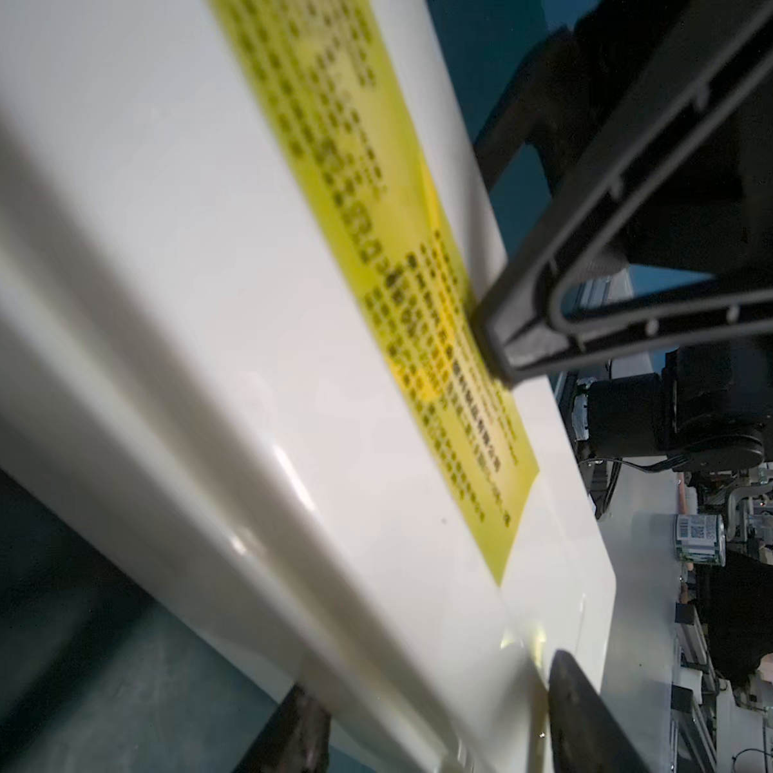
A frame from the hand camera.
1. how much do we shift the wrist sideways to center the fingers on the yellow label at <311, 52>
0.6 inches to the left
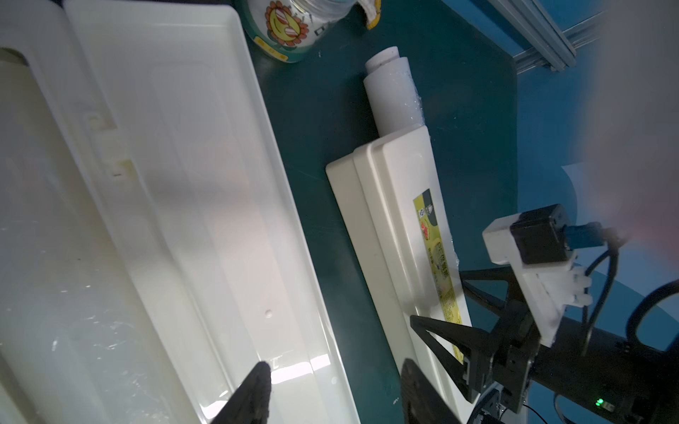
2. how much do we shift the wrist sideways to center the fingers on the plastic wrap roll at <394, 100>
2.6 inches to the right
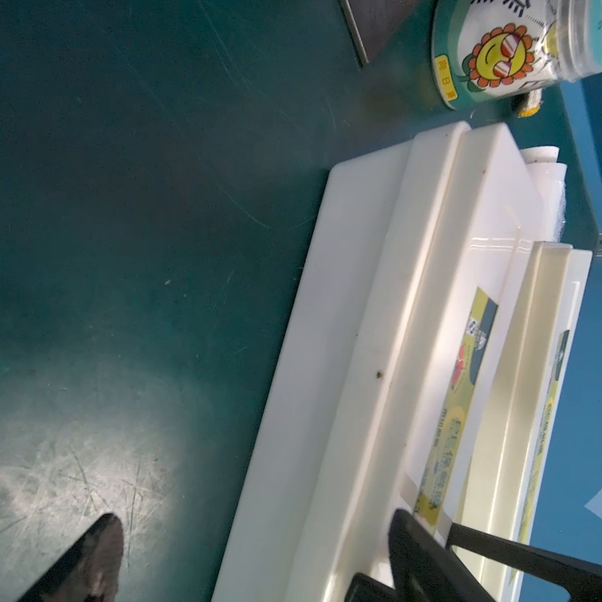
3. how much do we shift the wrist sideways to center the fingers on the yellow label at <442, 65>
5.2 inches to the right
